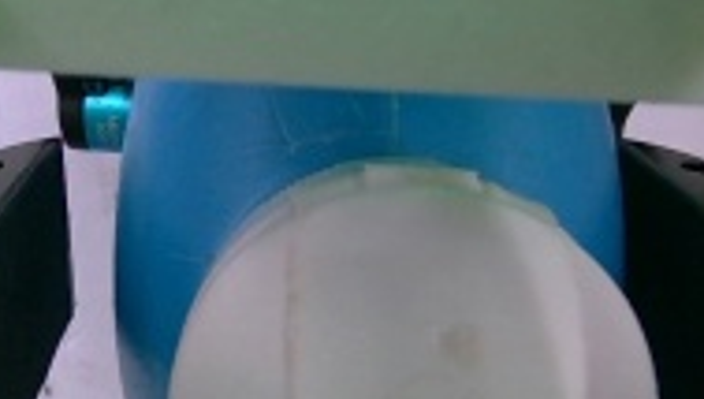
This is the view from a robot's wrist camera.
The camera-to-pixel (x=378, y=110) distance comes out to 7.9 centimeters.
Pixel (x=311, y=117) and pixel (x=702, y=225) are 4.8 centimeters apart.
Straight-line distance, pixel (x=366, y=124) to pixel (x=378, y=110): 0.2 centimeters.
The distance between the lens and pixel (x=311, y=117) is 8.0 centimeters.
